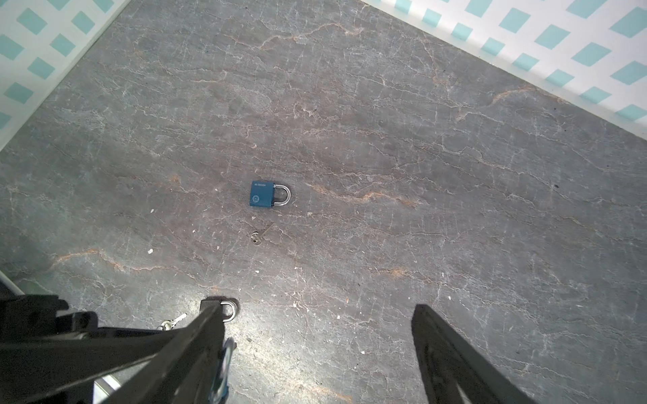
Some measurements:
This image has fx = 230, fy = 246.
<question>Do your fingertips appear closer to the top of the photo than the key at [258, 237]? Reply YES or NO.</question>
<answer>NO.</answer>
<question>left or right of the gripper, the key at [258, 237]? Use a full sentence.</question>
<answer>With respect to the fingers, the key at [258, 237] is located on the left.</answer>
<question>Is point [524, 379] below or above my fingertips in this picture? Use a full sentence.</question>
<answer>In the picture, point [524, 379] is below the fingertips.</answer>
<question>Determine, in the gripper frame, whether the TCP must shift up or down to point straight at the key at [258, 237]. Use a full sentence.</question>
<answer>For pointing at the key at [258, 237], the required vertical shift in the gripper's own frame is down.</answer>
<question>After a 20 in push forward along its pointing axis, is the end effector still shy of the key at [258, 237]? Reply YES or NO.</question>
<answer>NO.</answer>
